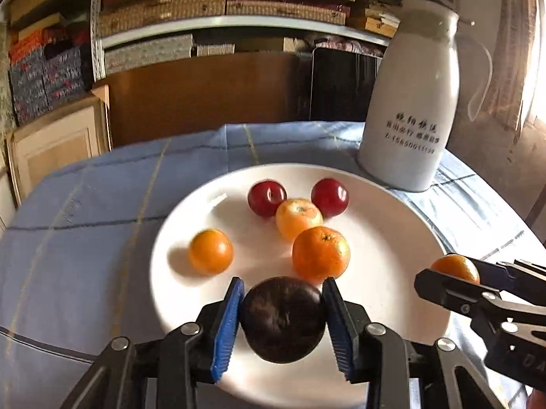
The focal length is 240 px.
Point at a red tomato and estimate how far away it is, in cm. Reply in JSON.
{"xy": [267, 194], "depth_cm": 22.4}
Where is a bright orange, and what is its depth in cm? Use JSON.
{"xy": [321, 252], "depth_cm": 17.0}
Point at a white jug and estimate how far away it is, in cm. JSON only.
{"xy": [412, 106], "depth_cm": 25.5}
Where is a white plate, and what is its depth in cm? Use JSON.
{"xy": [390, 241], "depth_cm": 23.2}
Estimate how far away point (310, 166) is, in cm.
28.3
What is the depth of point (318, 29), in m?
0.79
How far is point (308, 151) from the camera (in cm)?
39.0
